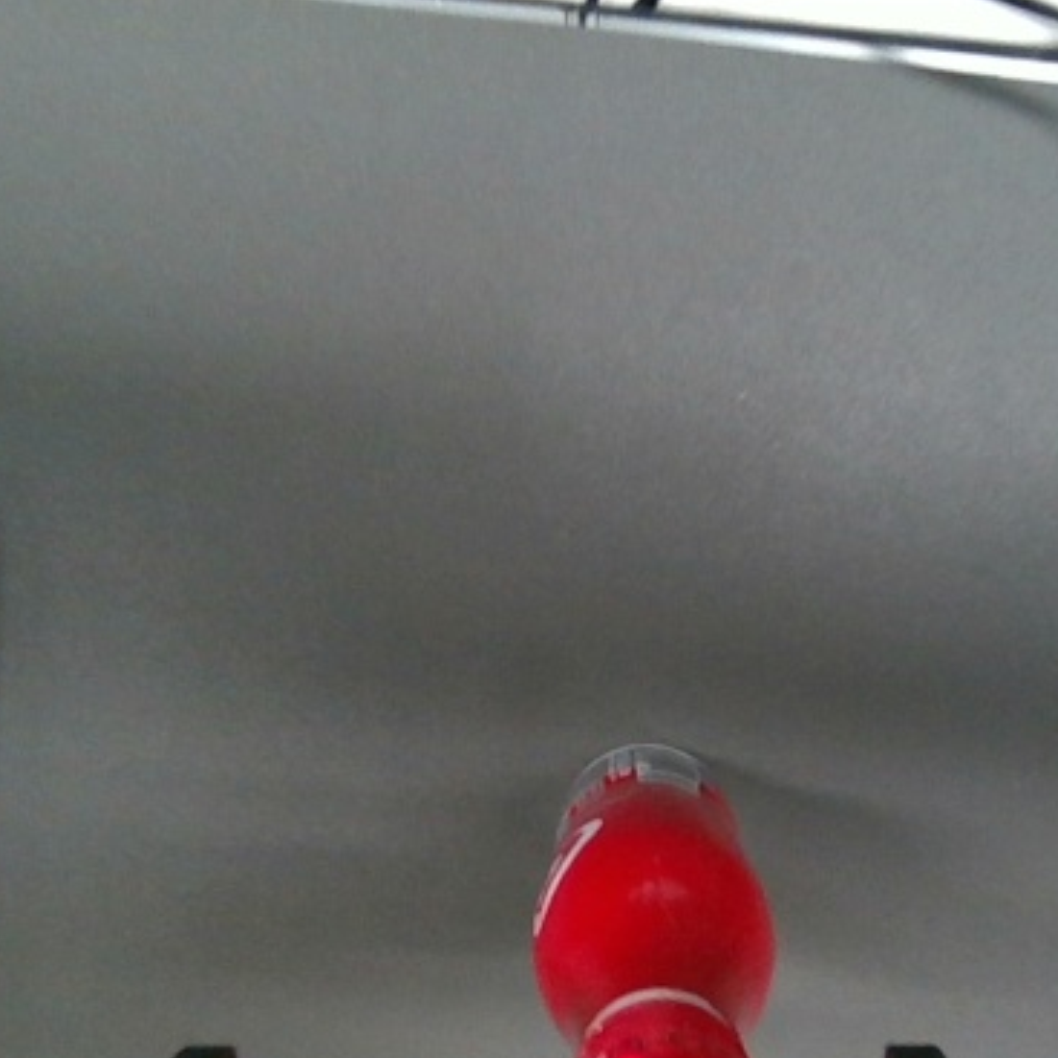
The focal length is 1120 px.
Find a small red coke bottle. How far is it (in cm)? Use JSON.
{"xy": [652, 918], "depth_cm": 20.9}
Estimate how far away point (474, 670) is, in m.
0.335
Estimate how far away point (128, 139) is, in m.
0.319
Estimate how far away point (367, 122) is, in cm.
31.9
